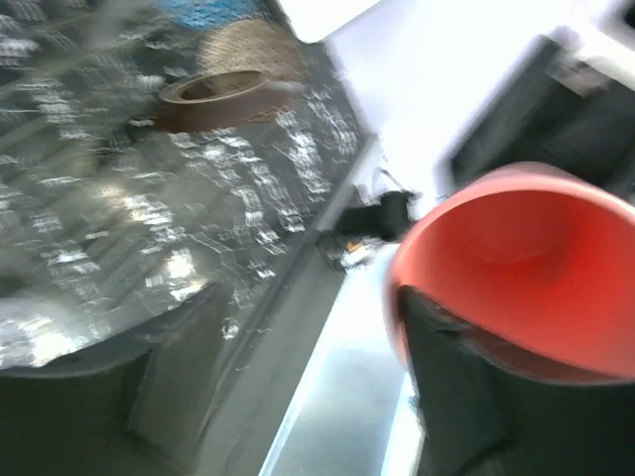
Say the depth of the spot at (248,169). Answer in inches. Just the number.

22.1

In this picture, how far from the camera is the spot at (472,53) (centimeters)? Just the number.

75.7

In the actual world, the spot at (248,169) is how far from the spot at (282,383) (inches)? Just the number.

12.4

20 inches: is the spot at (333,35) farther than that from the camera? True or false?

true

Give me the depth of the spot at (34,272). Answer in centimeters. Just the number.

32.6

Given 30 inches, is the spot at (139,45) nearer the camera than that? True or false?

true

